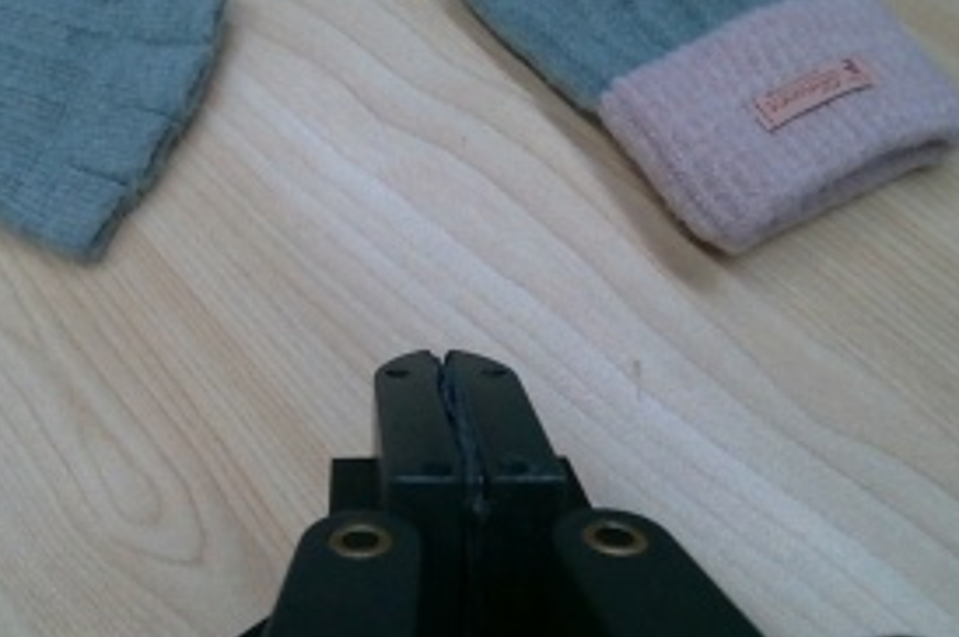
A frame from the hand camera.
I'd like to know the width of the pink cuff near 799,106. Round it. 0.05 m
